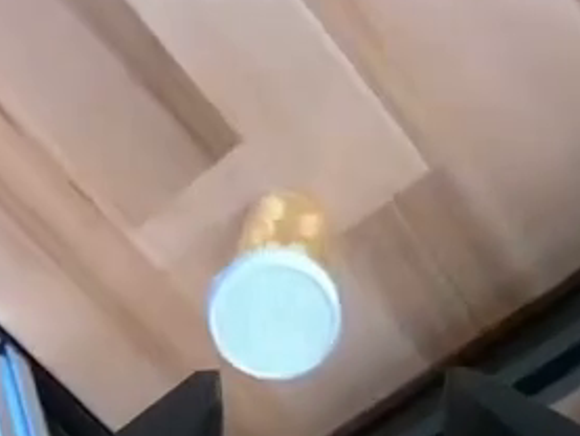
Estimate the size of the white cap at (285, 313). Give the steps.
True span ≈ 2.7 cm
Endpoints: (208, 313), (340, 313)
Span in pixels = 340 - 208 = 132 px
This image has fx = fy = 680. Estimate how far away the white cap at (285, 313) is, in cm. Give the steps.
Depth = focal length × true span / span in pixels = 680 × 2.7 / 132 = 13.9 cm
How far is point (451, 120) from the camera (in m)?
0.179
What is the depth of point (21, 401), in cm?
20.1
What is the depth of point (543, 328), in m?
0.189
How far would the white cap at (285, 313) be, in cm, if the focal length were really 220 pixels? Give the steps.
Depth = focal length × true span / span in pixels = 220 × 2.7 / 132 = 4.5 cm
